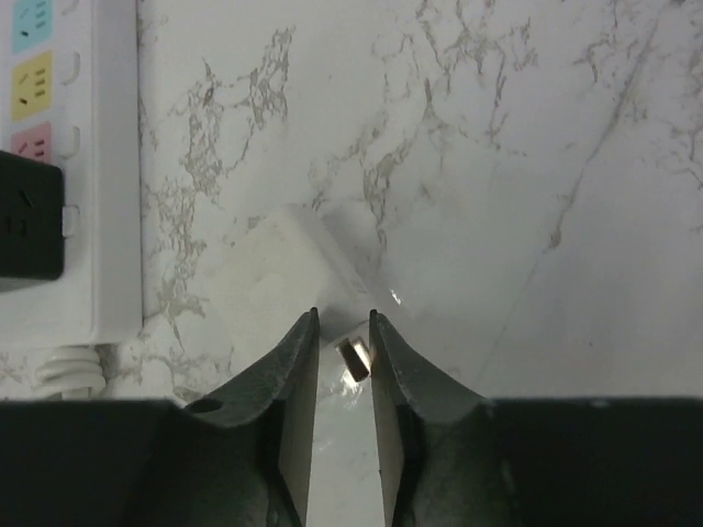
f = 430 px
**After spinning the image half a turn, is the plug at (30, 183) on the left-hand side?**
No

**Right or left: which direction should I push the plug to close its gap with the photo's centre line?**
Right

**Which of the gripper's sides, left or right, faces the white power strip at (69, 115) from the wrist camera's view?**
Left

